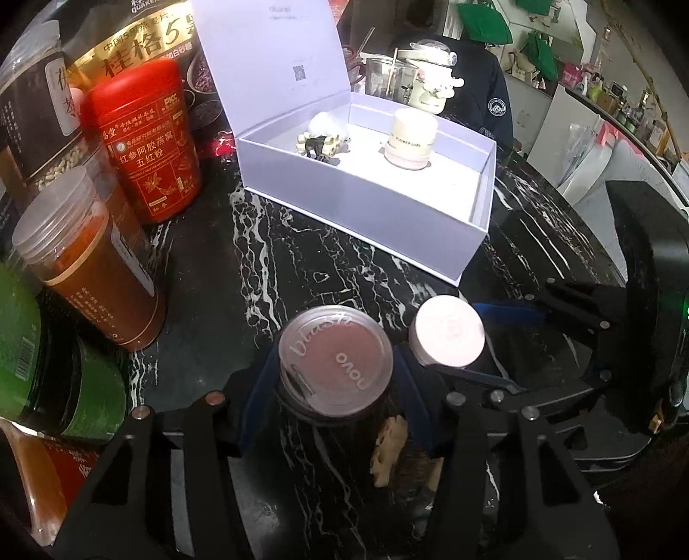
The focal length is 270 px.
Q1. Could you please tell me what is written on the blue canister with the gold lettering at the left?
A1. The canister with the gold lettering at the left is actually red, not blue, and its text is in Chinese characters.

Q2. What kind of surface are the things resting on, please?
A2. A black marble-patterned tabletop

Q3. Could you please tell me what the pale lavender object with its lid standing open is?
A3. It is an open box with a hinged lid.

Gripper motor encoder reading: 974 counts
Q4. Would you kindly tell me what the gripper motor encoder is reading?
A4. The gripper motor encoder is reading 974 counts.

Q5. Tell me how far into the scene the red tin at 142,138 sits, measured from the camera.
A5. Around 14.8 centimetres.

